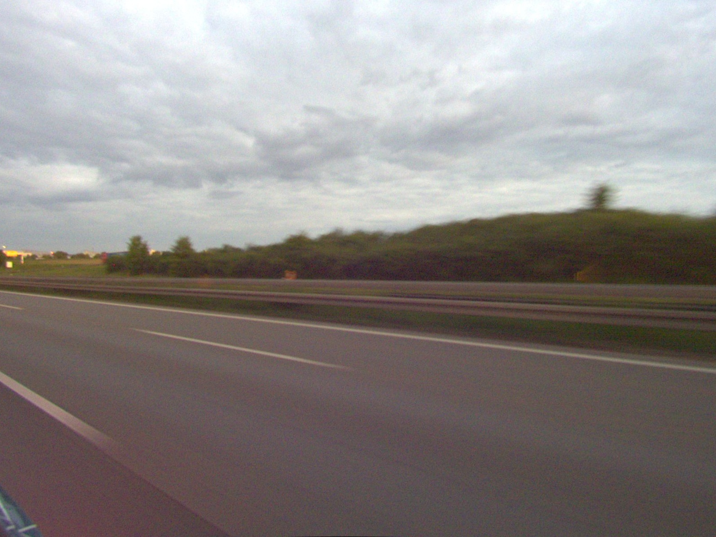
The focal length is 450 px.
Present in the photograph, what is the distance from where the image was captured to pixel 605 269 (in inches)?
1370

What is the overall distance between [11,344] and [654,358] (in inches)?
496

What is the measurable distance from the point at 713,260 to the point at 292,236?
4376cm

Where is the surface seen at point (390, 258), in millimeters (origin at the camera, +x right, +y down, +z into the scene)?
(3327, -972, 46267)

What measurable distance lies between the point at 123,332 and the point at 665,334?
477 inches

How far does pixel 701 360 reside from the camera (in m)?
7.56

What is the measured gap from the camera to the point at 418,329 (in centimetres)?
1119

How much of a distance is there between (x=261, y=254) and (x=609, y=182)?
42.7 metres

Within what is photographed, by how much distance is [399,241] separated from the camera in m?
52.7

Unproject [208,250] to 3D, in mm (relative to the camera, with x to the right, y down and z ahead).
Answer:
(-25472, -2986, 75106)

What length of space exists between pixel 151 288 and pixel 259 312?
12.1 meters

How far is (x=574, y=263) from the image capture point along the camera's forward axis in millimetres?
40437

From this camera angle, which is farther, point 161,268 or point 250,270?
point 161,268

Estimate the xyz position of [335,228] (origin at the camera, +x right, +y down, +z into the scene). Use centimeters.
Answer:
(-316, -544, 6252)

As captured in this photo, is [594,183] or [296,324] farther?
[594,183]

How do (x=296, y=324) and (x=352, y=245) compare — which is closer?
(x=296, y=324)

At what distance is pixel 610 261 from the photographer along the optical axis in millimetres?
38987

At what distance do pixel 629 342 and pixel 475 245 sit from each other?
34671mm

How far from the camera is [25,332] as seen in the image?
1134 centimetres

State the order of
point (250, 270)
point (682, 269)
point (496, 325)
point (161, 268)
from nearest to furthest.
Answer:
point (496, 325) < point (682, 269) < point (250, 270) < point (161, 268)

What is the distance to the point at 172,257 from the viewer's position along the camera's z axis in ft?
232

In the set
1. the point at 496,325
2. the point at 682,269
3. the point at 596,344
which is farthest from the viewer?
the point at 682,269

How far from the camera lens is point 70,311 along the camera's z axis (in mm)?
17533
